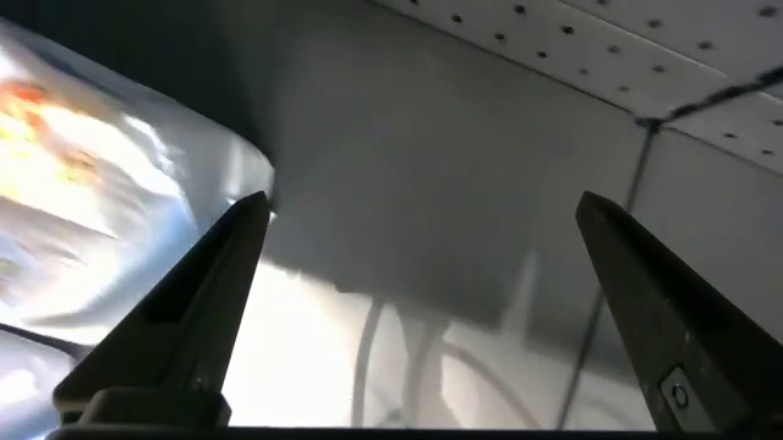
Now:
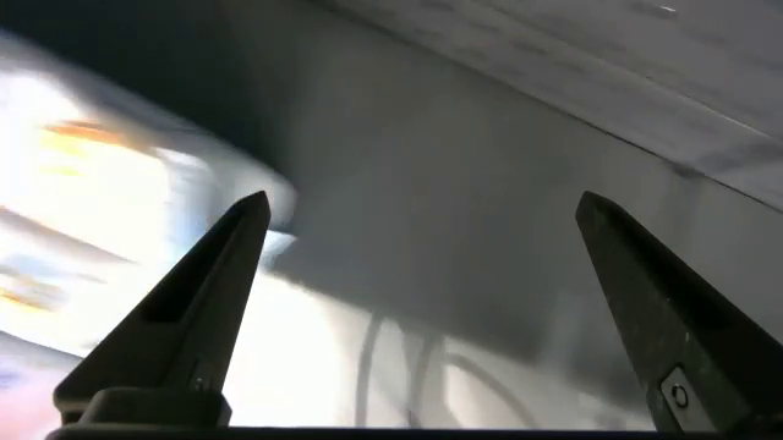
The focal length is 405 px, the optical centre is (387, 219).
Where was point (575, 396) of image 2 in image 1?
[558, 373]
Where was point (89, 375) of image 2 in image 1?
on the gripper
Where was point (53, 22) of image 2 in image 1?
out of view
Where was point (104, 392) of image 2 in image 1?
on the gripper
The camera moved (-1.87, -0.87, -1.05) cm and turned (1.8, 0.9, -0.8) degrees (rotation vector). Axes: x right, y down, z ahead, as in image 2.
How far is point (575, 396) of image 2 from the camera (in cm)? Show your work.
Match in image 1: (558, 373)
Lens distortion: small
Corrected for the turn = (558, 373) rotated by (-1.8, -0.9, 0.8) degrees = (550, 389)
Parallax in x = 550 - 575 = -25 px
Pixels from centre = 550 - 387 = 163 px
Depth = (focal length × move right - pixels from centre × move ahead) / parallax = (405 × (-1.87) - 163 × (-1.05)) / (-25) = (-757.35 - (-171.15)) / (-25) = -586.2 / (-25) = 23.4 cm
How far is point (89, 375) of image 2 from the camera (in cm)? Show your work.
Match in image 1: it moves with the camera, so can't triangulate
Estimated depth ≈ 6.7 cm
